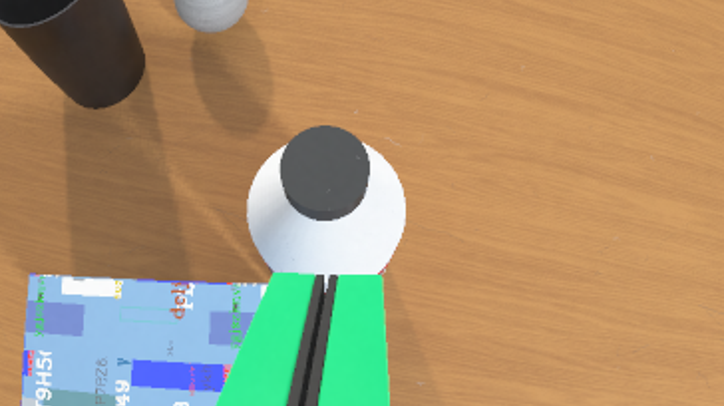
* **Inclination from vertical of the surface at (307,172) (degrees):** 90
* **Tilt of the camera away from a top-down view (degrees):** 16
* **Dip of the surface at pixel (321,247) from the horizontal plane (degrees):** 59
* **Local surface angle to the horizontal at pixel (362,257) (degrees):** 60
